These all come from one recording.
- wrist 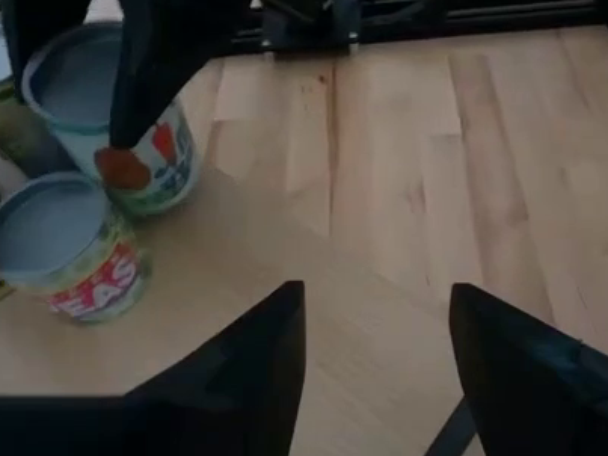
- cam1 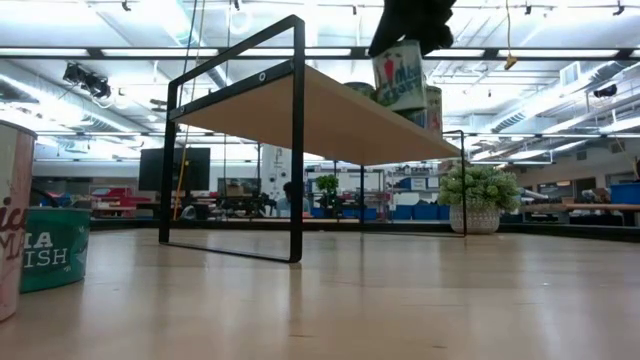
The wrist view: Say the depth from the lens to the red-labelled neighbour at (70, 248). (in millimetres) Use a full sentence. From the lens, the red-labelled neighbour at (70, 248) is about 228 millimeters away.
